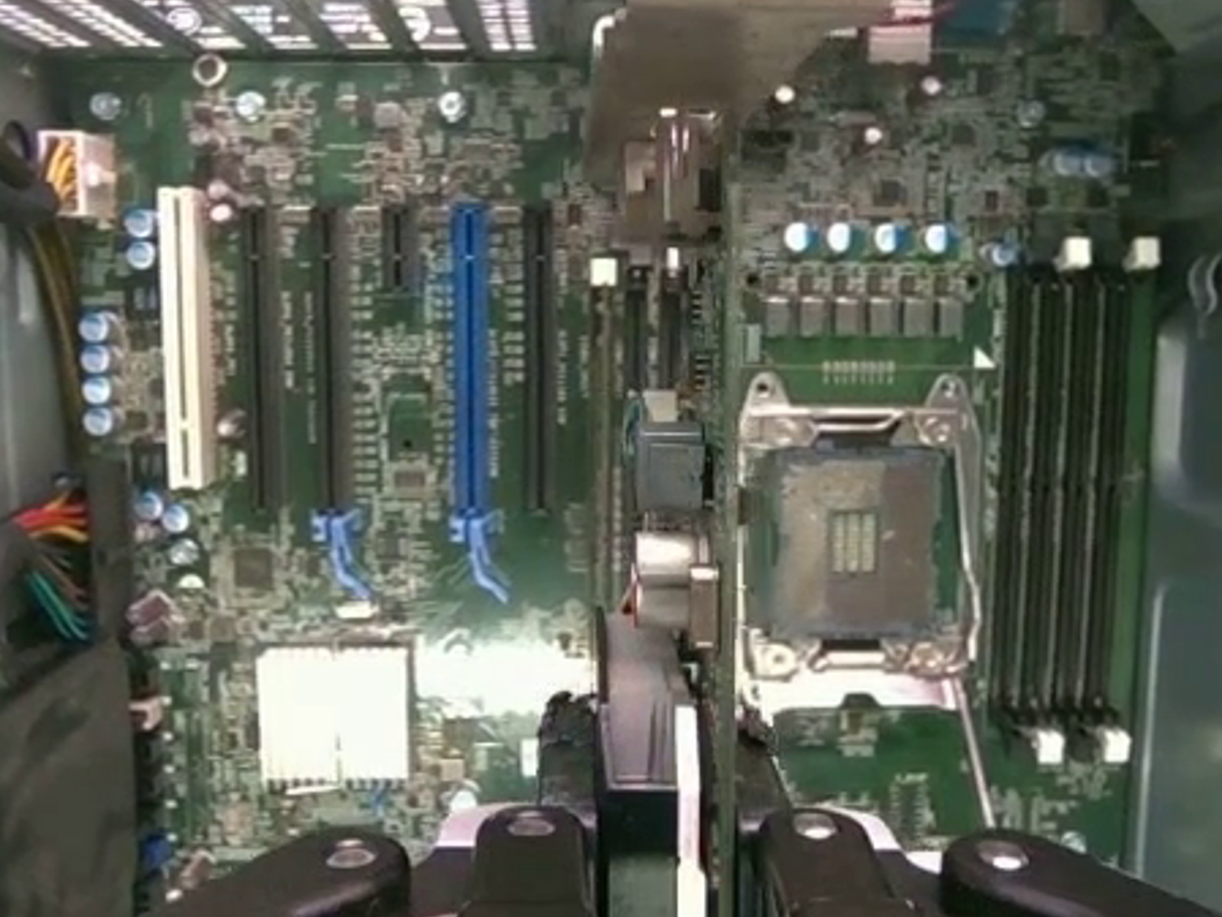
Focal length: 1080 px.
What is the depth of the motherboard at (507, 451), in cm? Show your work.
Physical size: about 30.5 cm
Edges: (132, 468), (1143, 424)
Size in pixels = sqrt((1143 - 132)^2 + (468 - 424)^2) = 1012 px
Distance = focal length * physical size / size in pixels = 1080 * 30.5 / 1012 = 32.5 cm
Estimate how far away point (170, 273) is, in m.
0.302
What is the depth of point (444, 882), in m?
0.103
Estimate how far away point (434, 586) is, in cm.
32.4
